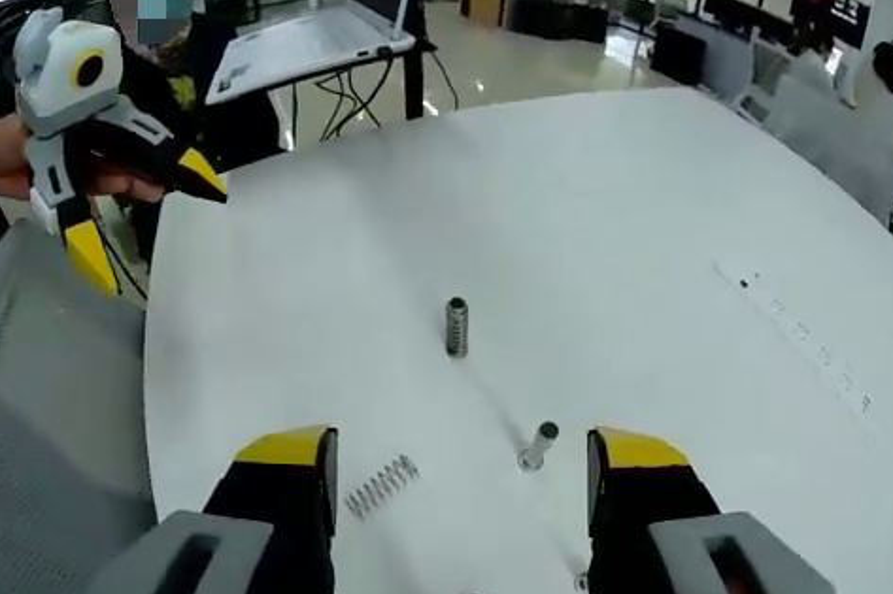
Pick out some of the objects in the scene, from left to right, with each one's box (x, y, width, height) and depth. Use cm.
1. metal spring: [345, 454, 74, 66], 23.4 cm
2. metal spring: [446, 296, 22, 62], 26.4 cm
3. metal bolt: [519, 421, 40, 50], 23.0 cm
4. white office chair: [729, 40, 64, 88], 142.1 cm
5. gray mesh chair: [753, 40, 42, 54], 123.8 cm

